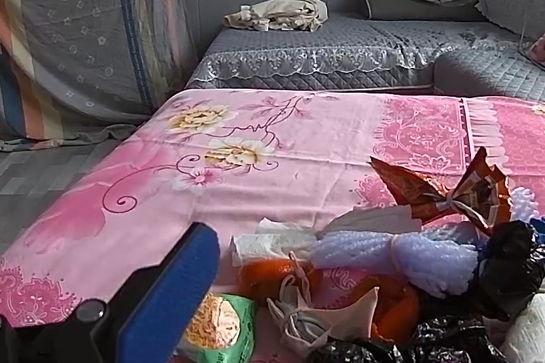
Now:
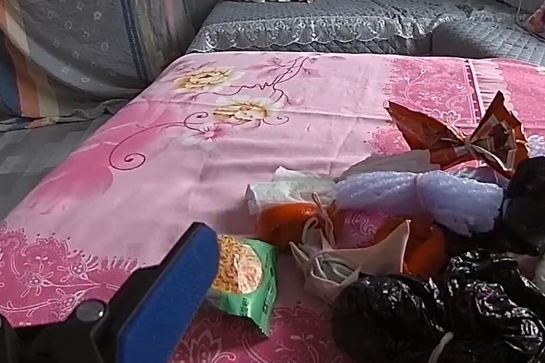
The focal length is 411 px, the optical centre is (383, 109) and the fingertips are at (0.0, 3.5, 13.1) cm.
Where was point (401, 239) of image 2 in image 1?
[370, 305]
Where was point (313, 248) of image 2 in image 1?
[289, 306]
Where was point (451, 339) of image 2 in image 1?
out of view
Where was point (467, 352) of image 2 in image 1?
out of view
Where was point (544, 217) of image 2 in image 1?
[518, 282]
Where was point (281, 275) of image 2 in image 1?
[259, 328]
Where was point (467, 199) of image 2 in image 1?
[440, 264]
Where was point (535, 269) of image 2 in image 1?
[505, 335]
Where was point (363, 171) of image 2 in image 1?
[343, 227]
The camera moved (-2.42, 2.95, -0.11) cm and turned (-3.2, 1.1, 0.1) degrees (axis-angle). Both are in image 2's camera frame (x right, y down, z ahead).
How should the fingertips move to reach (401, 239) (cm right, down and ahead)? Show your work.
Same point in image 1: (370, 305)
Lens distortion: too large to triangulate
Depth: about 24.4 cm
Right of the camera: about 1.1 cm
Down from the camera: about 8.0 cm
Offset = (right, down, depth) - fingertips = (1.1, 8.0, 24.4) - (0.0, 3.5, 13.1) = (1.1, 4.5, 11.3) cm
Between the fingers? no
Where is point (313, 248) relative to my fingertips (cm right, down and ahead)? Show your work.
Same point in image 1: (289, 306)
Lens distortion: too large to triangulate
Depth: about 27.8 cm
Right of the camera: about -5.0 cm
Down from the camera: about 9.9 cm
Offset = (right, down, depth) - fingertips = (-5.0, 9.9, 27.8) - (0.0, 3.5, 13.1) = (-5.0, 6.4, 14.7) cm
Between the fingers? no
